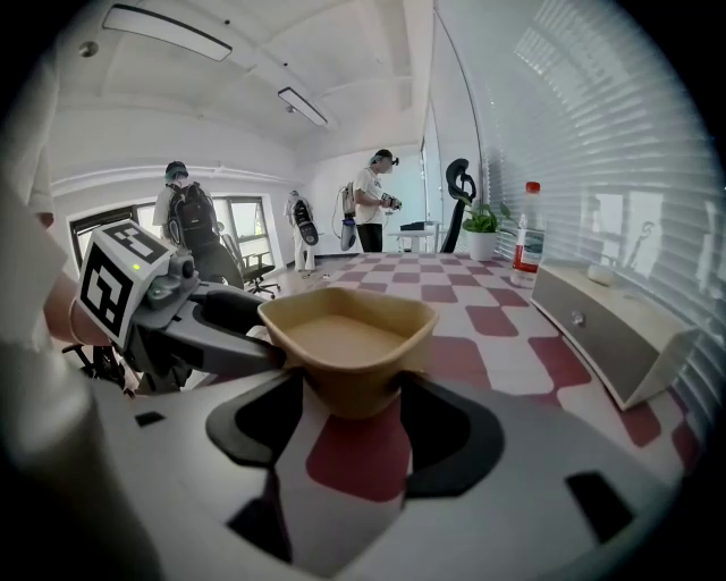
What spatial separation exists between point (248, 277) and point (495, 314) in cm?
260.9

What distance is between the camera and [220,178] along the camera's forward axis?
7.309 ft

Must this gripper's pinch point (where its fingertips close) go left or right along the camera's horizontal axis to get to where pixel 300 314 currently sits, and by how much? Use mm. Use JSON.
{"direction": "left", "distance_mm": 63}

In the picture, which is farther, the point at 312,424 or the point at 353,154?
the point at 353,154

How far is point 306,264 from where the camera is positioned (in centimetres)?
350.9

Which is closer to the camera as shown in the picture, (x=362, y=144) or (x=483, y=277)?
(x=483, y=277)

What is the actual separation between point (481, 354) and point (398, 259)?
0.479m

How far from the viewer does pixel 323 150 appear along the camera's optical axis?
11.132 ft

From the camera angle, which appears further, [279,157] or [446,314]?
[279,157]

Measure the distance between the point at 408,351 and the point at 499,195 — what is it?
2.943 feet

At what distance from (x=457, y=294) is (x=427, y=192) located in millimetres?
3356

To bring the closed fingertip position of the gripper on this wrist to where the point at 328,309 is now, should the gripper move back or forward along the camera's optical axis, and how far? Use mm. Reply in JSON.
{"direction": "forward", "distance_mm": 108}

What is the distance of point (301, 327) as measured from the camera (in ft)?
0.680

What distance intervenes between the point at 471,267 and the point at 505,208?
0.863 ft

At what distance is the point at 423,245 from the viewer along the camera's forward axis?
6.195ft

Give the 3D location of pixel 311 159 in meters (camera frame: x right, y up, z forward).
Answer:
(-1.074, 3.198, 3.556)

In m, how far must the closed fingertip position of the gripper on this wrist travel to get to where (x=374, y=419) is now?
0.053

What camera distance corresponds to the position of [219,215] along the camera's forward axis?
2.552 m

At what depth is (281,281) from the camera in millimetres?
3156

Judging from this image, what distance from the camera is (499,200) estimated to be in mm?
578

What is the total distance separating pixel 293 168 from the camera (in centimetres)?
359.0

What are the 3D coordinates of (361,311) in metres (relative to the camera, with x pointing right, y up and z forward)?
(0.006, -0.022, 0.171)

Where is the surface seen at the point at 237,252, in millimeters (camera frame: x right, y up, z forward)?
(-1647, 521, 2108)

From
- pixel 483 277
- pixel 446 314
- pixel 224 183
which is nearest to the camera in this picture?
pixel 446 314

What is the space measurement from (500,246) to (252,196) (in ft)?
14.118

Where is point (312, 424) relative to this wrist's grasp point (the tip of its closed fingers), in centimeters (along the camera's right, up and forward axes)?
(-2.6, -5.3, 0.6)

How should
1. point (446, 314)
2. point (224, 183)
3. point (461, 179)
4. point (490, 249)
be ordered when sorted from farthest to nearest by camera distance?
point (224, 183) > point (461, 179) > point (490, 249) > point (446, 314)
